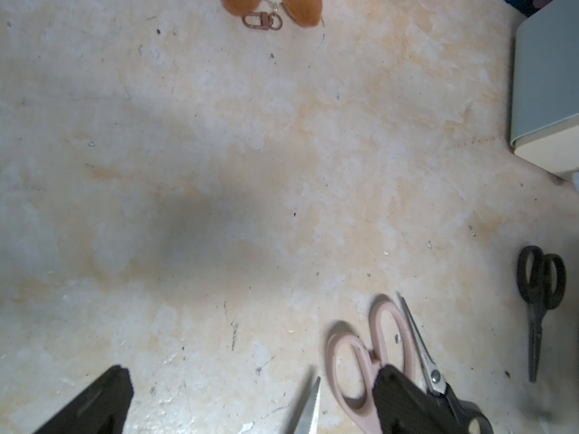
Laterally, the black-handled scissors seen at (542, 298) lies away from the gripper tips by 27.2 centimetres to the right.
The approach-axis offset between the TCP and the black-handled scissors seen at (542, 298) is 13.1 centimetres.
